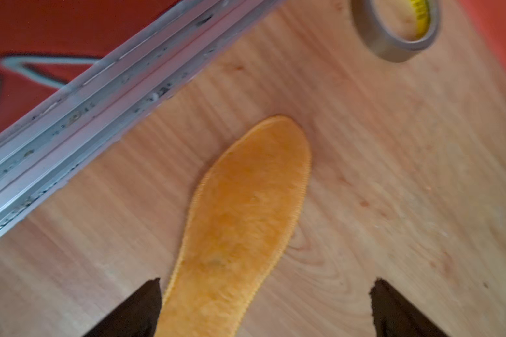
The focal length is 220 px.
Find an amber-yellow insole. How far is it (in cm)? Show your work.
Location: (250, 193)
Endpoints: (184, 230), (276, 262)
Size in pixels = √((276 − 184)² + (262 − 230)²) = 97 px
True size ≈ 7.5 cm
Distance from the camera = focal length × true size ÷ size in pixels = 220 × 7.5 ÷ 97 = 17.0 cm
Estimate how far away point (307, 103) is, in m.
0.207
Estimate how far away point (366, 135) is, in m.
0.222
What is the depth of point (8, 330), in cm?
13.1
